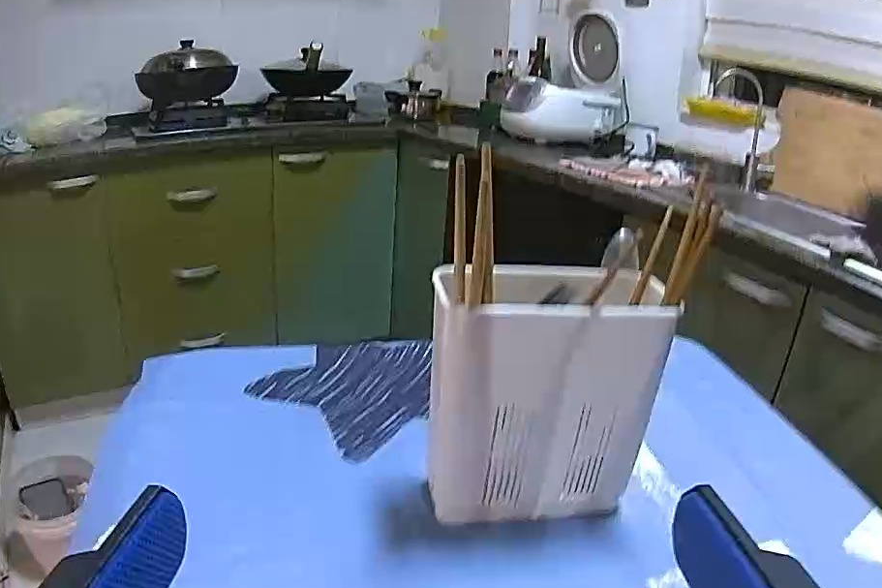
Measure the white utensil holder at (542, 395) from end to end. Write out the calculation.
Physical size ~ 16.5 cm
Opposite edges: (550, 516), (557, 267)
Size in pixels = sqrt((557 - 550)**2 + (516 - 267)**2) = 249 px
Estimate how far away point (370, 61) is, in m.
2.156
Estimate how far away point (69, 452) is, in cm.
143.8
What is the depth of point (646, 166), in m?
1.268
